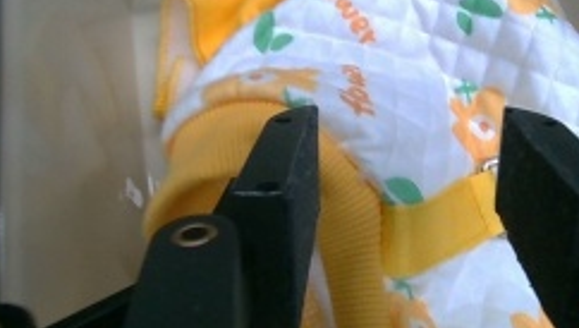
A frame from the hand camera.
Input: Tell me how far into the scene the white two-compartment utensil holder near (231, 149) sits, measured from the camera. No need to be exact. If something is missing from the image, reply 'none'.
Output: none
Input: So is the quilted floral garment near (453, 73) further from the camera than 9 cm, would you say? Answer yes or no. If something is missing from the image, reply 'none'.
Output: Yes.
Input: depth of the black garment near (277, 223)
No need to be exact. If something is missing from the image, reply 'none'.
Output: none
